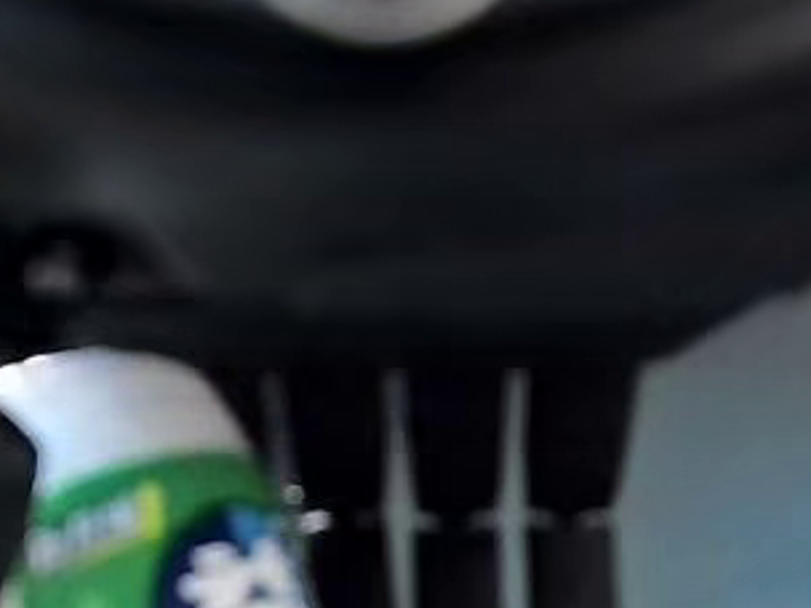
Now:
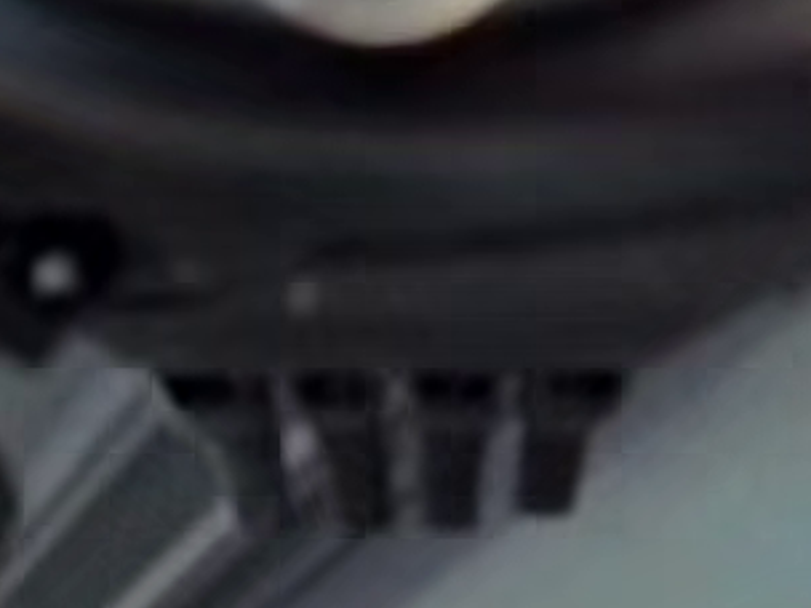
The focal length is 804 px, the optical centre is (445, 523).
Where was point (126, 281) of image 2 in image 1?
on the gripper
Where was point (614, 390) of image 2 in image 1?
on the gripper
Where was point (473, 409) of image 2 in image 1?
on the gripper
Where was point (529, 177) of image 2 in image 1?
on the gripper
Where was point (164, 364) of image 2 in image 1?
on the gripper
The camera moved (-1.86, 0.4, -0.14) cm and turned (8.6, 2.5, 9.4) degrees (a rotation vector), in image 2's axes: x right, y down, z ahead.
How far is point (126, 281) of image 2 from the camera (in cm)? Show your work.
Same point in image 1: it moves with the camera, so can't triangulate
Depth ~ 6.2 cm
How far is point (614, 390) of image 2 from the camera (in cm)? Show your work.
Same point in image 1: it moves with the camera, so can't triangulate
Depth ~ 10.2 cm
